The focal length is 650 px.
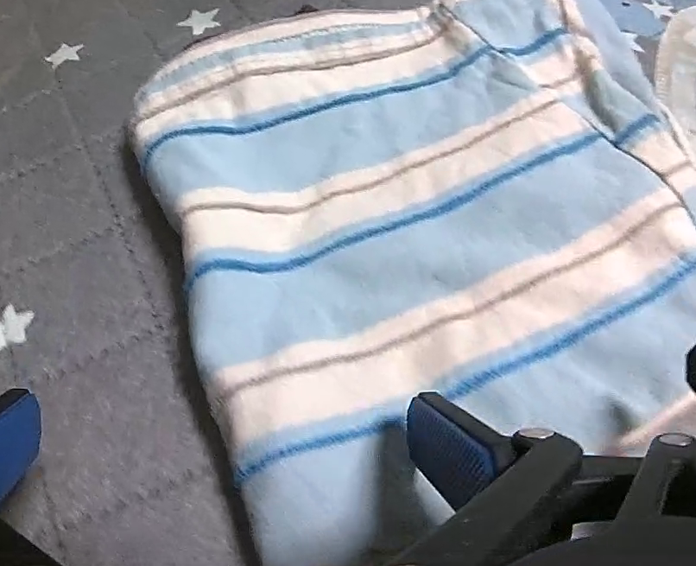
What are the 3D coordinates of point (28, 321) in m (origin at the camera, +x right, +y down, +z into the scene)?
(-0.114, 0.015, 0.211)

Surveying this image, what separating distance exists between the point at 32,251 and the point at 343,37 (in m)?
0.156

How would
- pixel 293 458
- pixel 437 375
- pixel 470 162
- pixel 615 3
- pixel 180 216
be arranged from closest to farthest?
pixel 293 458, pixel 437 375, pixel 180 216, pixel 470 162, pixel 615 3

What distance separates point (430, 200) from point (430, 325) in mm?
51

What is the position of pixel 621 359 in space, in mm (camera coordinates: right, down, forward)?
(84, 24, 182)

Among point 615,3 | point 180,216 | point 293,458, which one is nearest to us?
point 293,458

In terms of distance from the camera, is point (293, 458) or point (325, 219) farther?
point (325, 219)

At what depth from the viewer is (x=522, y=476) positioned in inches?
3.63

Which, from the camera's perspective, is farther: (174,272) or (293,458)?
(174,272)

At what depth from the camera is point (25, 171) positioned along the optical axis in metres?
0.257

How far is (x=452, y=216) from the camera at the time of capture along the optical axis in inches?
8.61

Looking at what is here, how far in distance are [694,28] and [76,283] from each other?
1.237 ft

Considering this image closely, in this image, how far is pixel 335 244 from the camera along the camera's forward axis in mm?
214

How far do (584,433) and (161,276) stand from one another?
0.499 ft

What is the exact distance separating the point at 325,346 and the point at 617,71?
7.00 inches

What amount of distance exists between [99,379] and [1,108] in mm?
176

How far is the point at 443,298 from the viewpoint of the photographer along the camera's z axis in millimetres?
199

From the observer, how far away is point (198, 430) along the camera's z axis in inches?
7.52

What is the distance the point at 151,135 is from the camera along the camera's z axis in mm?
231

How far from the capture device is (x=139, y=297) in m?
0.219

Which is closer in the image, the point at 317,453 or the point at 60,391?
the point at 317,453

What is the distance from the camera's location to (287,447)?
0.533 feet

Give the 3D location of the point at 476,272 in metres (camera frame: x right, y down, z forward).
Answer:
(0.041, -0.003, 0.203)
